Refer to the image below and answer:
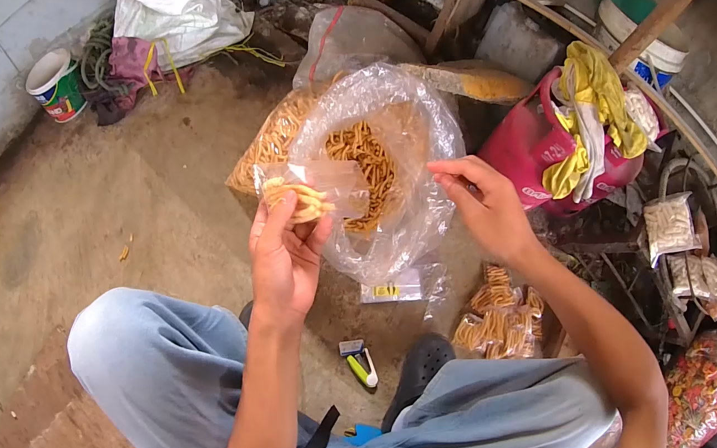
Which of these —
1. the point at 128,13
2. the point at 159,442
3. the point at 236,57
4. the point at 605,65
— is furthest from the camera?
the point at 236,57

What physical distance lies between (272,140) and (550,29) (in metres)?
0.918

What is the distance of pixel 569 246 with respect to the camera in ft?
2.910

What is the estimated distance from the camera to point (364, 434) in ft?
2.078

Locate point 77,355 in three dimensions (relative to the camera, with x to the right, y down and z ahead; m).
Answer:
(-0.249, 0.119, 0.209)

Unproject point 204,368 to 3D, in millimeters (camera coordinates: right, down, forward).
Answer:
(-151, 145, 293)

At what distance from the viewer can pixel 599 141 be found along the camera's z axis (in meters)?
0.547

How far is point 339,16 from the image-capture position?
824 mm

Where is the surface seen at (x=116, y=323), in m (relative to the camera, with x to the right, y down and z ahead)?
(-0.202, 0.085, 0.223)

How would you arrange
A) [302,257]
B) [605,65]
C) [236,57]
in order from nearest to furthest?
[302,257] < [605,65] < [236,57]

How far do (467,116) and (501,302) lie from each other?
490 millimetres

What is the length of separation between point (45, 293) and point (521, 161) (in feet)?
4.078

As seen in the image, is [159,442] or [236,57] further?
[236,57]

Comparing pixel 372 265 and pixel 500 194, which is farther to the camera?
pixel 372 265

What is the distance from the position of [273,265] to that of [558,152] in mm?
546

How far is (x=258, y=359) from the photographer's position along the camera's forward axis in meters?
0.317

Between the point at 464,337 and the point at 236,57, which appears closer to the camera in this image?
the point at 464,337

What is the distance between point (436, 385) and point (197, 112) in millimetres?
910

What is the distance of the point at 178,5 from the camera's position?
2.141 ft

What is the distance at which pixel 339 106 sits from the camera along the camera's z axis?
0.553 m

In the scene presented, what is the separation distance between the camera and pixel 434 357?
68.4cm

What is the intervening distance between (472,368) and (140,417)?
1.726ft

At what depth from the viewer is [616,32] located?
57.7 cm
